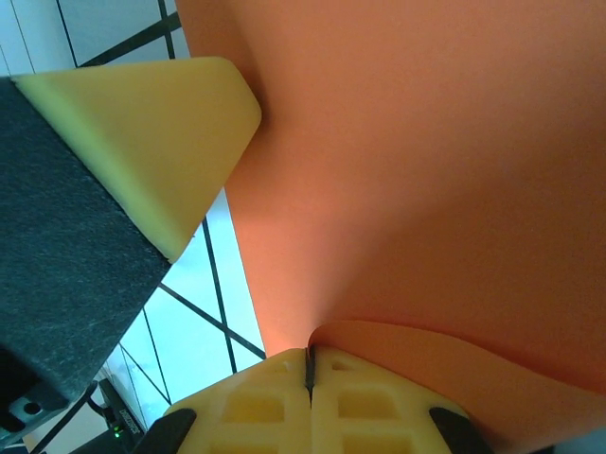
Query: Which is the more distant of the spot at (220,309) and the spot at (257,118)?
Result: The spot at (220,309)
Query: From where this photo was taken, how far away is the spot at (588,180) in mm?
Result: 44 mm
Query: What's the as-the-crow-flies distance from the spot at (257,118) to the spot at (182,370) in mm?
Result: 161 mm
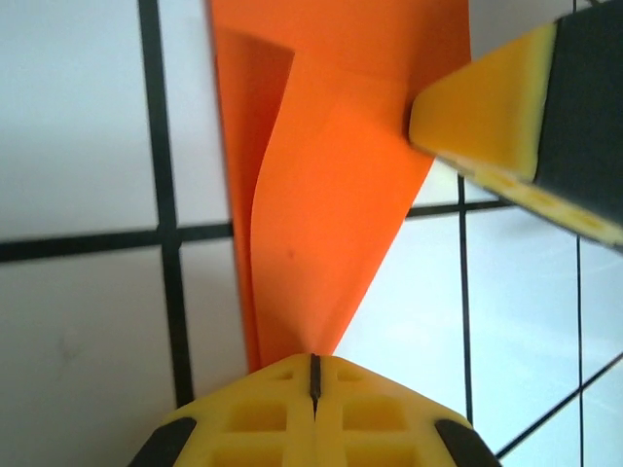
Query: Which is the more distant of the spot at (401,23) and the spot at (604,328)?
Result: The spot at (604,328)
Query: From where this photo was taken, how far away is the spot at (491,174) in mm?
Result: 102 mm
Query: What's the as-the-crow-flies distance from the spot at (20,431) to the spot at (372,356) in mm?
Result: 81 mm
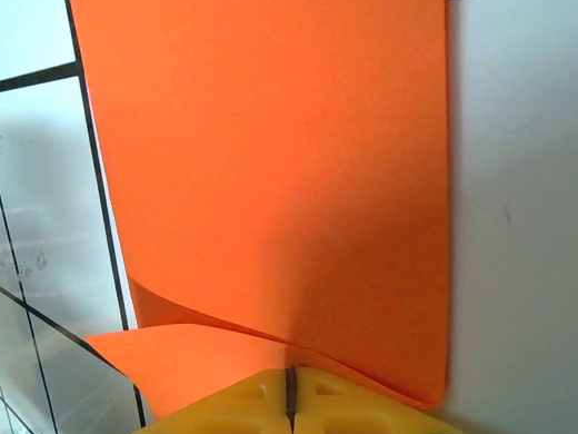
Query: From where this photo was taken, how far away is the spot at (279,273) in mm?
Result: 88 mm
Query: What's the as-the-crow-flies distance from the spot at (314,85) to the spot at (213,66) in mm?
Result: 24 mm
